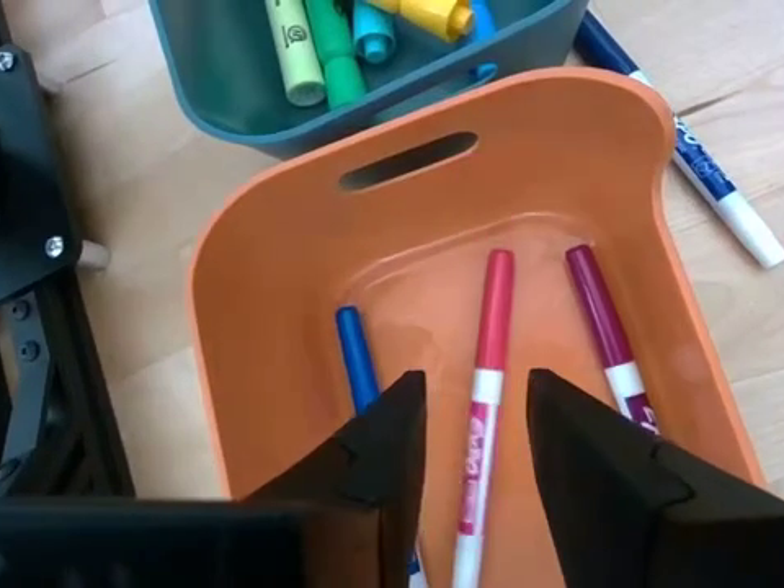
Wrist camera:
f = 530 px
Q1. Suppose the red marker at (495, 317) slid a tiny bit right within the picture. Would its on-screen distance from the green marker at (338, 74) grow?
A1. yes

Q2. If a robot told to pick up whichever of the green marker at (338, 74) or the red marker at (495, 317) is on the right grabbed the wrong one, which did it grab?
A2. the green marker

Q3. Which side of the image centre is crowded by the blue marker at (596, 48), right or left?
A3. right

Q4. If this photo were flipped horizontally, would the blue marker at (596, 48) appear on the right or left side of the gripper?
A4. left

